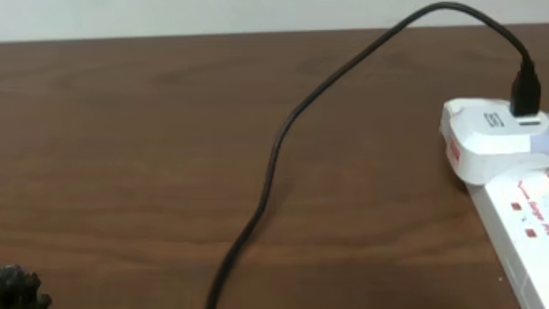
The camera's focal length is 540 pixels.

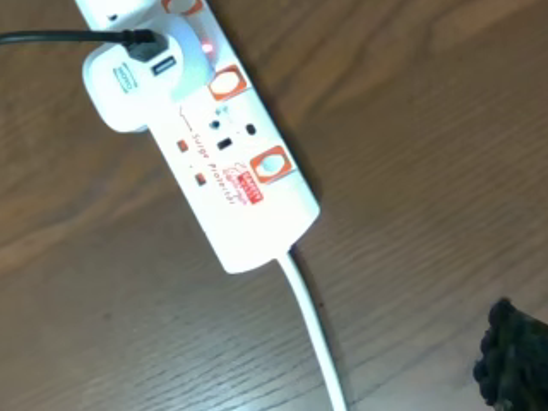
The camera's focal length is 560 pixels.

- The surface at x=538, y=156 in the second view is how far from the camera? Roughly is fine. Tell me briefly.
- Looks like 34 centimeters.
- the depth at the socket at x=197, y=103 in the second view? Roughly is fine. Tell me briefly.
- Maybe 32 centimeters.
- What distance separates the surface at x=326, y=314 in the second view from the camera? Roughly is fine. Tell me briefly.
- About 35 centimeters from the camera.
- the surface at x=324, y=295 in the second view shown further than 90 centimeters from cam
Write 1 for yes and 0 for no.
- 0
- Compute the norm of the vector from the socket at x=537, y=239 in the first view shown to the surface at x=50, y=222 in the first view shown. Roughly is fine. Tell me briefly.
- roughly 30 centimeters
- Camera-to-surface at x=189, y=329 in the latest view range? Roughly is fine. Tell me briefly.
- Close to 35 centimeters.
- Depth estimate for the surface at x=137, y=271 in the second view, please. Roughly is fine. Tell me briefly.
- The depth is 35 centimeters.
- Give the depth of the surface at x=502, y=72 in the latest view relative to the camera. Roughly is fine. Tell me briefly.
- 34 centimeters from the camera.
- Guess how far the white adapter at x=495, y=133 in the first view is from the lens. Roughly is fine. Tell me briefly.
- About 33 centimeters.
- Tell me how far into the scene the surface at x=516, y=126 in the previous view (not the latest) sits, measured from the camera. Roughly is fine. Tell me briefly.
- About 33 centimeters.
